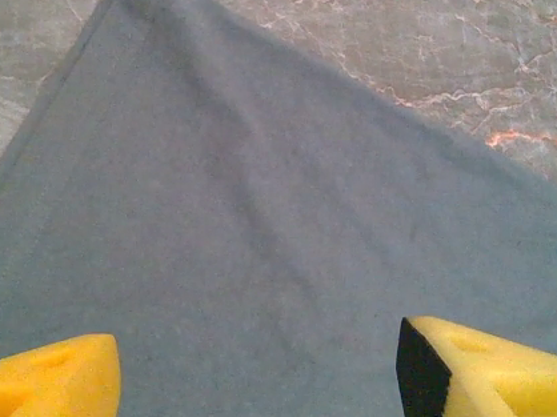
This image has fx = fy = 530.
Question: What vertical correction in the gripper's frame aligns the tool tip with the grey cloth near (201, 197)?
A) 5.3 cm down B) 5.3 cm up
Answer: A) 5.3 cm down

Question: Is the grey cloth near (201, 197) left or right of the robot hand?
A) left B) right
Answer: A) left

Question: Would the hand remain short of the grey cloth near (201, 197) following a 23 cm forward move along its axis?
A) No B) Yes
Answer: A) No

